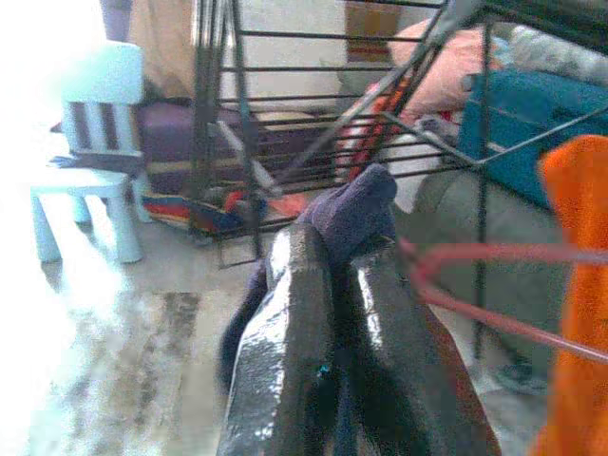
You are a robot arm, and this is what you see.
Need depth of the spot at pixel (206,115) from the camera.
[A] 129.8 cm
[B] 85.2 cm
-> B
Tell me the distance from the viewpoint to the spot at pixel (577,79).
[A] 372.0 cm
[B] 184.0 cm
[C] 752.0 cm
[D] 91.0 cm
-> D
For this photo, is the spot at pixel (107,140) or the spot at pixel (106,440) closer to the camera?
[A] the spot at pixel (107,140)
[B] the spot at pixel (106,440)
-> B
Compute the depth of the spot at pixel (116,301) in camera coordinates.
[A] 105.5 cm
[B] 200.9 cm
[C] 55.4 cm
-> A
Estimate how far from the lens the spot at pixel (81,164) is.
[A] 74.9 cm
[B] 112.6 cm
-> B
